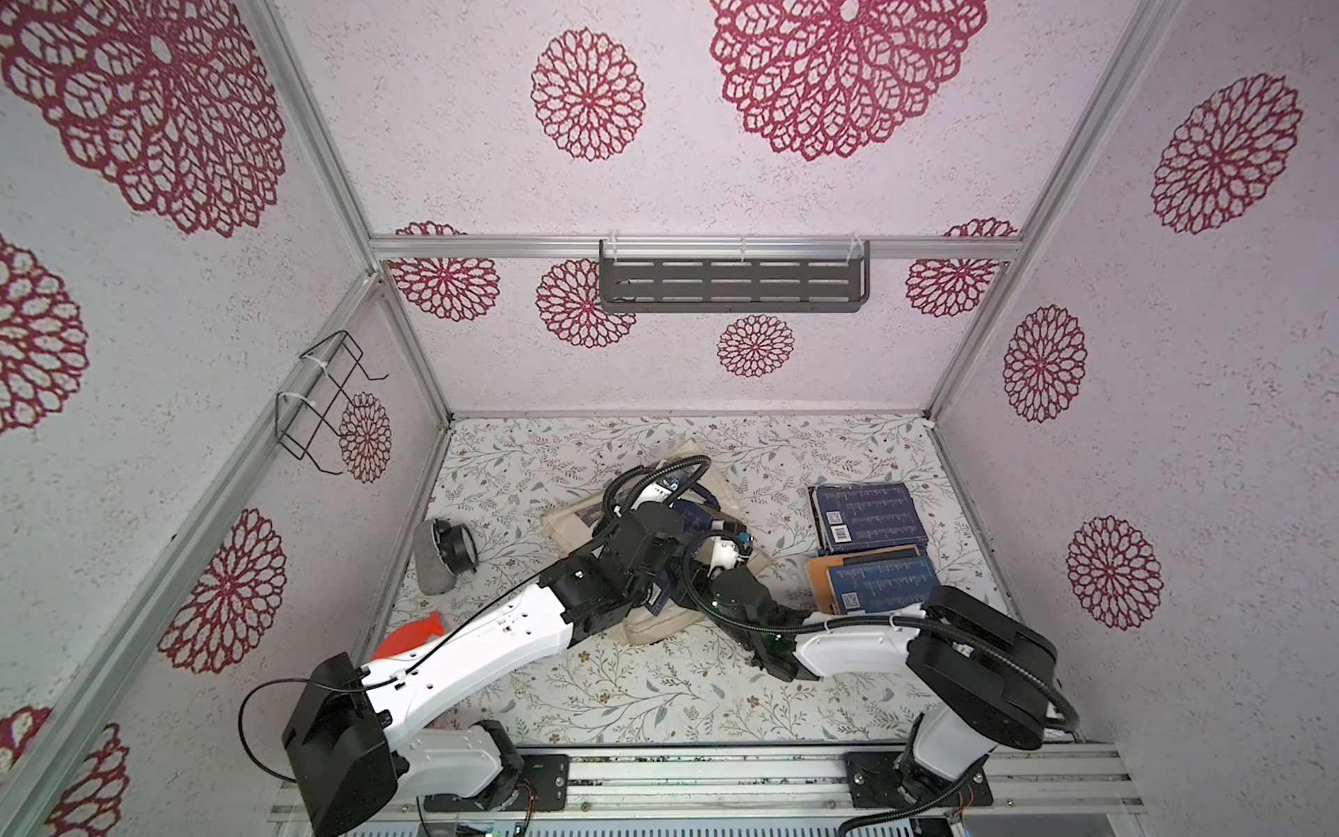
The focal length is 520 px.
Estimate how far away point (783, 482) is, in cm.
111.5
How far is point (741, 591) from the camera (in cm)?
65.2
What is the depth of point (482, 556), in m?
1.00
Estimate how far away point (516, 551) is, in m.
1.01
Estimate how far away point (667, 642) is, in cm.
89.1
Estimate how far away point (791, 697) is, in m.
0.83
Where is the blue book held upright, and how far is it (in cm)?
(844, 517), 99.2 cm
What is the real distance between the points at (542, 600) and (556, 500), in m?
0.57
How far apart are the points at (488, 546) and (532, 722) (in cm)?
34.5
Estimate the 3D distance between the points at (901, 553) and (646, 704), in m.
0.52
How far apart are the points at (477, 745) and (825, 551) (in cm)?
65.8
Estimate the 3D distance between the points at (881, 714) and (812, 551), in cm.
29.9
